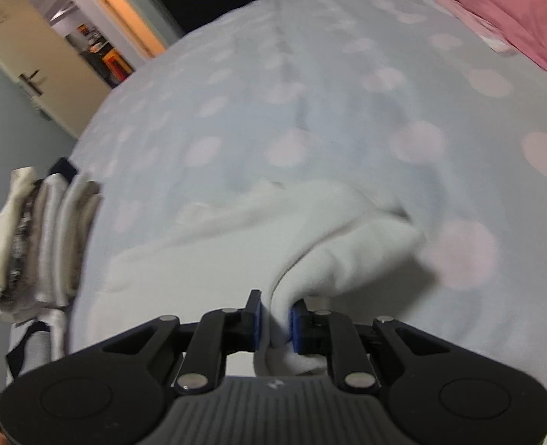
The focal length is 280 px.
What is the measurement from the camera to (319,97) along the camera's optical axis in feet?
1.38

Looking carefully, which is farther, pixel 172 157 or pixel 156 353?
pixel 172 157

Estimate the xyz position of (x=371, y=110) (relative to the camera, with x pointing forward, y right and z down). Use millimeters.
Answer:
(358, 136, -157)

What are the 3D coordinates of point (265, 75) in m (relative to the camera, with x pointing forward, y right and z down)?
(0.538, -0.017, -0.307)

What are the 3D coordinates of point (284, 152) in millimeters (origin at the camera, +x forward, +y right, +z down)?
(388, 16, -97)

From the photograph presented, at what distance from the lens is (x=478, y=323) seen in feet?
0.60

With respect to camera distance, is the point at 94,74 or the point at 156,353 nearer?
the point at 156,353

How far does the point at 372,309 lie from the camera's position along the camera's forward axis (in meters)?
0.21

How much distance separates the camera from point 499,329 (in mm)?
170

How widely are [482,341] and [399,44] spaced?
19.80 inches

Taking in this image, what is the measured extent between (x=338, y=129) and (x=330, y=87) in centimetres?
11.3

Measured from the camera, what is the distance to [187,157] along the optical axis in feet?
1.62

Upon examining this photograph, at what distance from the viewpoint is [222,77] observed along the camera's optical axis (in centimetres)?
62.7

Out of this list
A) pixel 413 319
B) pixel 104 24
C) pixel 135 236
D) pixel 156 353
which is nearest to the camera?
pixel 156 353

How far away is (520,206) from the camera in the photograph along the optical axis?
0.21 meters

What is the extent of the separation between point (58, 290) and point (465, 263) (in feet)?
2.07

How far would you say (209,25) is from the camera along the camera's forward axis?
1.06 meters

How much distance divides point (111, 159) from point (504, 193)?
85.4cm

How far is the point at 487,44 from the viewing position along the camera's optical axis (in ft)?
1.08

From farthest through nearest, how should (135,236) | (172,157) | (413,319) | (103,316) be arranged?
(172,157) → (135,236) → (103,316) → (413,319)

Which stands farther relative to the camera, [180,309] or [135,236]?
[135,236]

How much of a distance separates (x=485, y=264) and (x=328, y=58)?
0.46 meters

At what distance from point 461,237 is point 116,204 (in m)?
0.60
